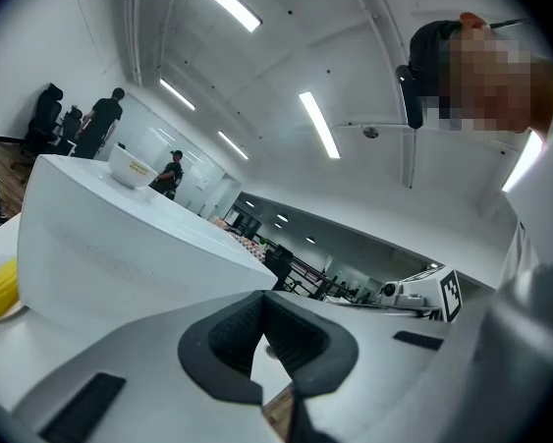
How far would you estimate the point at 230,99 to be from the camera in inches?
131.00

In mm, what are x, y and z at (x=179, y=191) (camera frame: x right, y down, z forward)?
(-3134, -991, 4157)

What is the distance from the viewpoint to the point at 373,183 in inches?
122.64

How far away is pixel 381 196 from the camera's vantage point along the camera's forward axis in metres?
2.952

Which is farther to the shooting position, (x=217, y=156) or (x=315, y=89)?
(x=217, y=156)

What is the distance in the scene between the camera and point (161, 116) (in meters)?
3.163

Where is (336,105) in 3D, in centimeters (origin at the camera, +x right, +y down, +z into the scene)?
(114.1, -211.3, 223.1)

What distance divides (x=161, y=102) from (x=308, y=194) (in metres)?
5.388

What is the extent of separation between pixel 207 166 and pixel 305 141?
3.294m

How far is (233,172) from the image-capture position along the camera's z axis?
5.206m

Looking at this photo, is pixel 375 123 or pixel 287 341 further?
pixel 375 123

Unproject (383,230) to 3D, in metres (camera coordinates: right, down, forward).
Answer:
(2.237, 0.189, 2.775)

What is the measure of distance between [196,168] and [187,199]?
1.112 metres

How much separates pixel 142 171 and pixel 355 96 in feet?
9.900

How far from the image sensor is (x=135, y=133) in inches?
109.53

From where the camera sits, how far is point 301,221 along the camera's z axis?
5.345m

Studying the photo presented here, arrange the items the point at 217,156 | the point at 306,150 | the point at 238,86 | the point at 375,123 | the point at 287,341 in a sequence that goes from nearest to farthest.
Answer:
the point at 287,341 → the point at 375,123 → the point at 238,86 → the point at 306,150 → the point at 217,156

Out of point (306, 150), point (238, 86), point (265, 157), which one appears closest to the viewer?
point (238, 86)

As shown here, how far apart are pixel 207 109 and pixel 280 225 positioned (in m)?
4.931

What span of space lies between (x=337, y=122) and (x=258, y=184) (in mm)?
3371

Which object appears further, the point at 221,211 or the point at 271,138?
the point at 221,211

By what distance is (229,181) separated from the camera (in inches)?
206.68

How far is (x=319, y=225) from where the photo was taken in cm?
503.0
